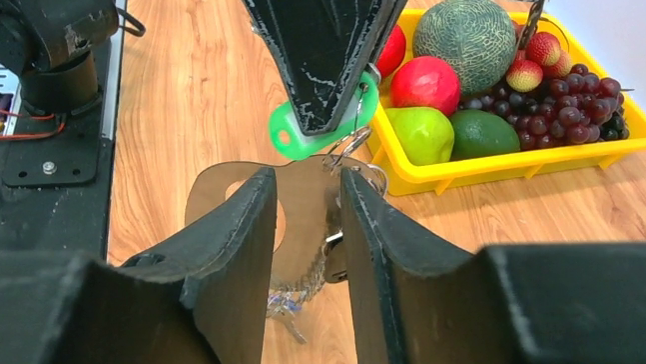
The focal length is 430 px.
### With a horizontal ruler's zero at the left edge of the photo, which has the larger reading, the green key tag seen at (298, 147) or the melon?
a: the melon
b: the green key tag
a

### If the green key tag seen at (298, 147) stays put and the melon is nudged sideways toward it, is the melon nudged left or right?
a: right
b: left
b

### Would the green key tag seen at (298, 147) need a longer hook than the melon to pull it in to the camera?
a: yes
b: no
b

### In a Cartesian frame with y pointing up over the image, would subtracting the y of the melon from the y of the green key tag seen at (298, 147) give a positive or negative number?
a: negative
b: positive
a

